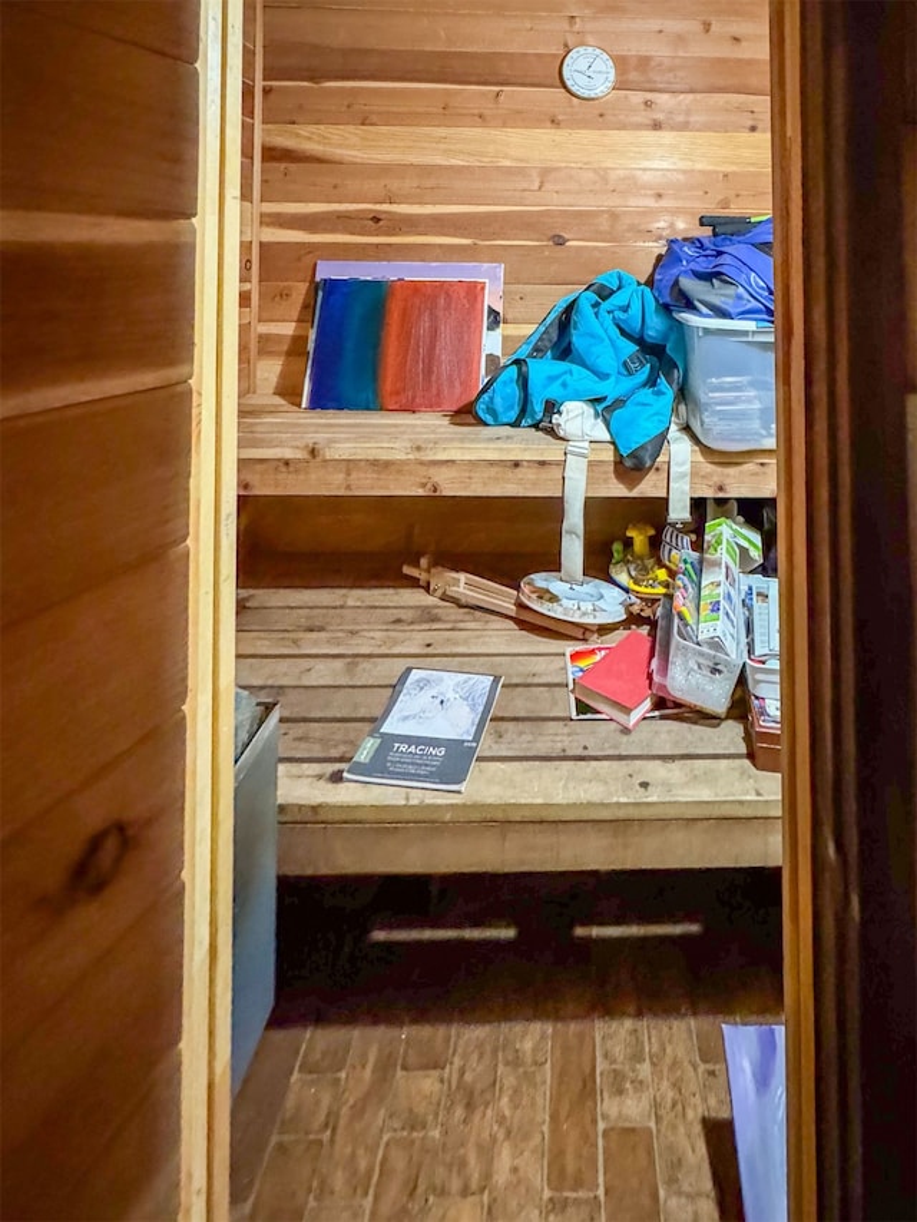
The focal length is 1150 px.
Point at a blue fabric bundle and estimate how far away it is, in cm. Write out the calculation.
Position in the image: (596, 367)
Edge pixels: (477, 394), (684, 347)
Size in pixels = √((684 − 477)² + (394 − 347)²) = 212 px
Real size ≈ 54.8 cm
Depth = focal length × real size ÷ size in pixels = 1150 × 54.8 ÷ 212 = 297.3 cm
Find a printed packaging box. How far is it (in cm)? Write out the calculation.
Position in the image: (725, 583)
Edge pixels: (718, 649), (731, 520)
Size in pixels = √((731 − 718)² + (649 − 520)²) = 130 px
Real size ≈ 28.7 cm
Depth = focal length × real size ÷ size in pixels = 1150 × 28.7 ÷ 130 = 253.9 cm
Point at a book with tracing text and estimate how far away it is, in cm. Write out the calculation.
Position in the image: (427, 731)
Edge pixels: (347, 780), (497, 675)
Size in pixels = √((497 − 347)² + (780 − 675)²) = 183 px
Real size ≈ 36.8 cm
Depth = focal length × real size ÷ size in pixels = 1150 × 36.8 ÷ 183 = 231.3 cm
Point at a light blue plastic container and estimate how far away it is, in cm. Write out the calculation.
Position in the image: (254, 891)
Edge pixels: (234, 1092), (271, 705)
Size in pixels = √((271 − 234)² + (1092 − 705)²) = 389 px
Real size ≈ 68.6 cm
Depth = focal length × real size ÷ size in pixels = 1150 × 68.6 ÷ 389 = 202.8 cm
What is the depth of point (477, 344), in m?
3.38
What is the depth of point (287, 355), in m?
3.54
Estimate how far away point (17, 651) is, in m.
1.23
